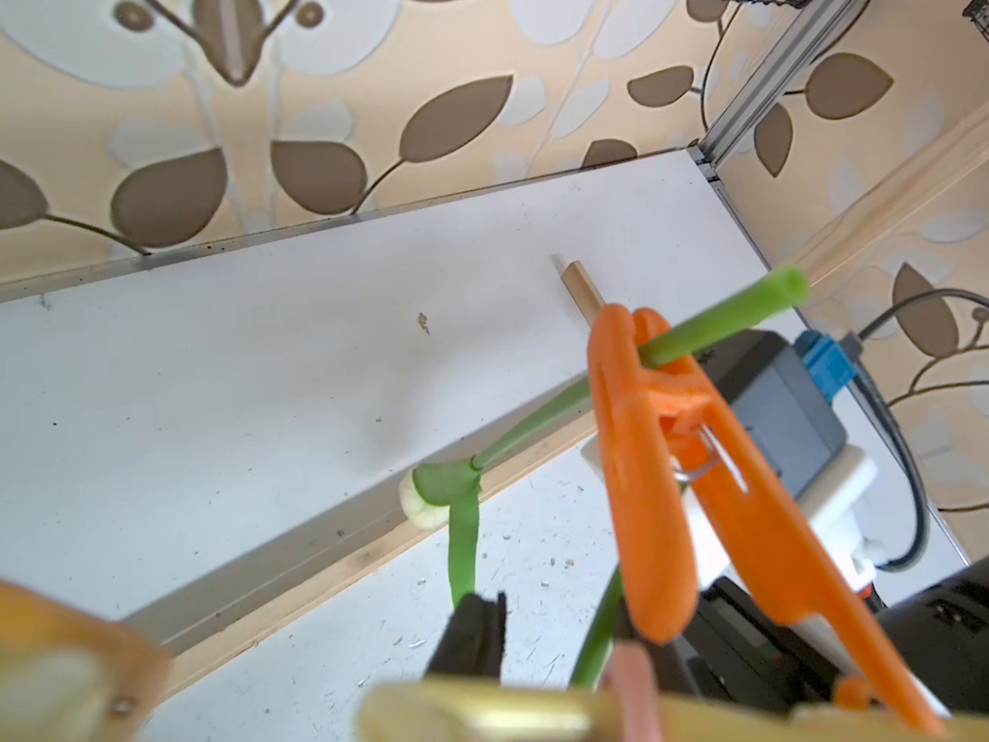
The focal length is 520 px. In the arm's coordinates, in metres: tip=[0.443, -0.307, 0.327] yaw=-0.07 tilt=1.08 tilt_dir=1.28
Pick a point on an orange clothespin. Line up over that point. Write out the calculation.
Orange clothespin: pixel (629, 439)
Where the gripper would land: (557, 620)
Error right in the image ≈ 0.002 m
Error up in the image ≈ 0.024 m
Image right, in the arm's axes = (cos(yaw), sin(yaw)) = (cos(-0.07), sin(-0.07)) = (0.998, -0.070)
Image up, in the arm's axes = (-sin(yaw), cos(yaw)) = (0.070, 0.998)
Move = error right * image right + error up * image up = 0.002 * (0.998, -0.070) + 0.024 * (0.070, 0.998) = (0.004, 0.024) m
Target = tip + move = (0.443, -0.307) + (0.004, 0.024) = (0.447, -0.283) m
Distance to move = sqrt(0.004^2 + 0.024^2) = 0.024 m
Already lined up (within 0.02 m)? 0.024 >= 0.02, so no
